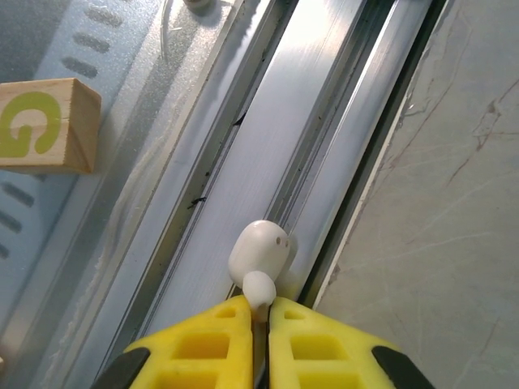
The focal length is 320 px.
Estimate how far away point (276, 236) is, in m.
0.093
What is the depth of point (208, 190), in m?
0.106
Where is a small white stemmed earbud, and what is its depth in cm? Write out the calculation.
Position in the image: (260, 251)
Endpoints: (245, 298), (269, 221)
Size in pixels = sqrt((269 - 245)**2 + (298 - 221)**2) = 81 px
Actual size ~ 2.3 cm
Depth = focal length * actual size / size in pixels = 320 * 2.3 / 81 = 9.1 cm
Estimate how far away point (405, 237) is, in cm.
9.1
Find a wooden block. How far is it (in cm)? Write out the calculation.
Position in the image: (49, 117)
Endpoints: (50, 79), (50, 172)
Size in pixels = 172 - 79 = 93 px
Actual size ~ 3.0 cm
Depth = focal length * actual size / size in pixels = 320 * 3.0 / 93 = 10.3 cm
